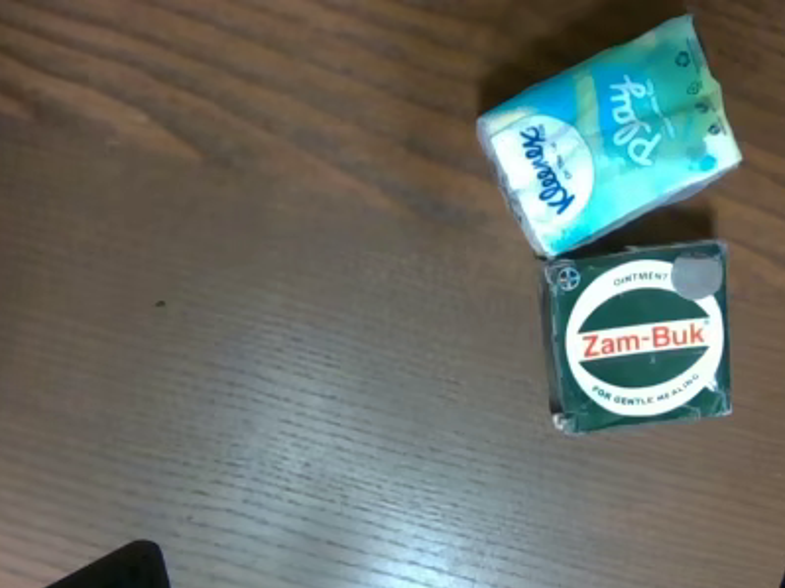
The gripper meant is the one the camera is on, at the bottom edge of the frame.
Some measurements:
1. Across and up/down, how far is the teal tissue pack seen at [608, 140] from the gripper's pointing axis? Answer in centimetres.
The gripper should go 4.4cm right and 4.4cm up.
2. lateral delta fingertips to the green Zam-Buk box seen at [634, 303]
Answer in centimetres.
5.7cm right or so.
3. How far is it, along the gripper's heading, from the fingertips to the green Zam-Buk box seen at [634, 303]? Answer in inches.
About 5.4in.
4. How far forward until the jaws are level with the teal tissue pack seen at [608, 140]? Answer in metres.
Looks like 0.141m.
